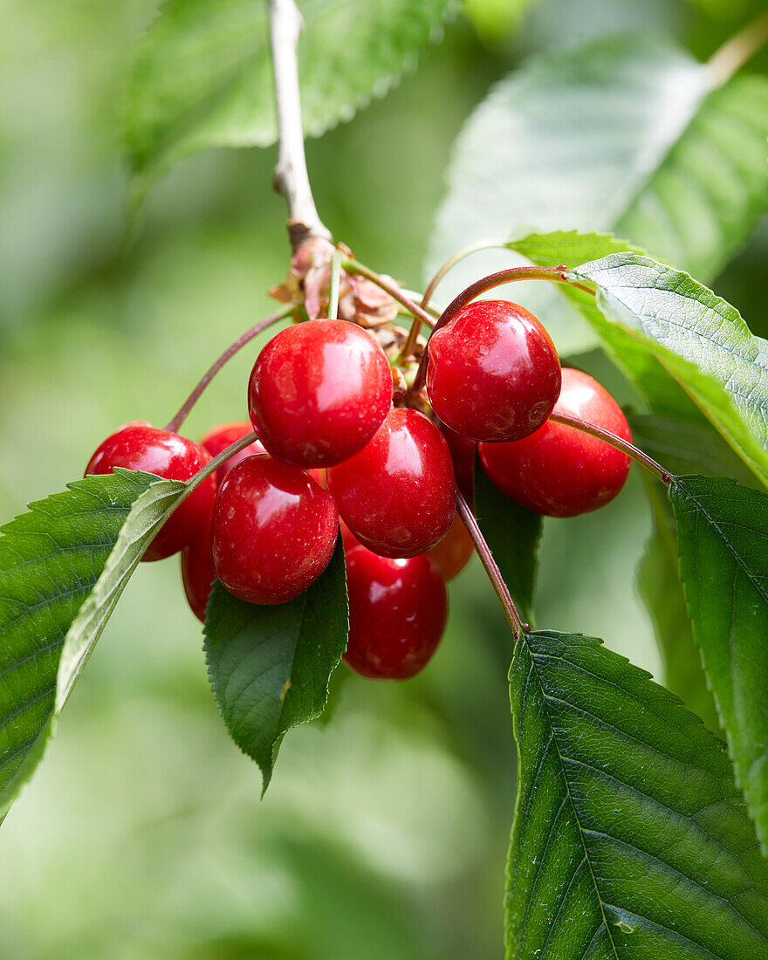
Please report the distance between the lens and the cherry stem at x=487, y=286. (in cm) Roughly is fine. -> Around 21 cm.
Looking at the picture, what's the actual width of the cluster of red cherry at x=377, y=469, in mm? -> Around 72 mm.
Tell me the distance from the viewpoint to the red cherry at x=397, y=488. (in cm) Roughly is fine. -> Around 20 cm.
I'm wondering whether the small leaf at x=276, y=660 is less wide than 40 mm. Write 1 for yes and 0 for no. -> 1
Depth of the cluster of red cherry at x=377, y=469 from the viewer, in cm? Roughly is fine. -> Around 20 cm.
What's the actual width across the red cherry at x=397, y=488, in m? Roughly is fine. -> Around 0.02 m.
